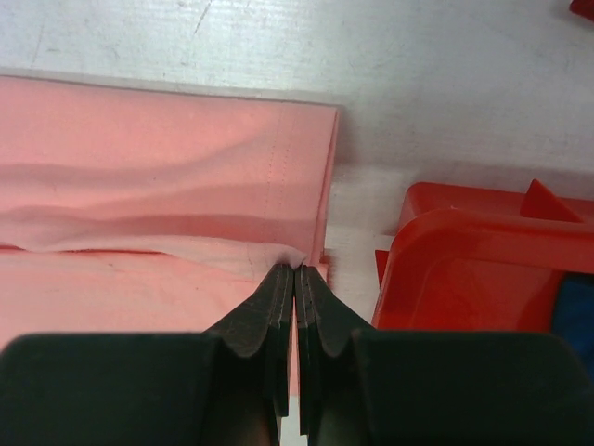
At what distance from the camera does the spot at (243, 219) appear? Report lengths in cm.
20.5 centimeters

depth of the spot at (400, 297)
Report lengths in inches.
5.5 inches

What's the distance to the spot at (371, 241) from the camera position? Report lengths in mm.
218 millimeters

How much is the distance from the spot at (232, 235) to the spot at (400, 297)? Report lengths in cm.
10.5 centimeters

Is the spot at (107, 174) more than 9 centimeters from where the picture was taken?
Yep

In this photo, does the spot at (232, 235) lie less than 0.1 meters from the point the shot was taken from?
Nope

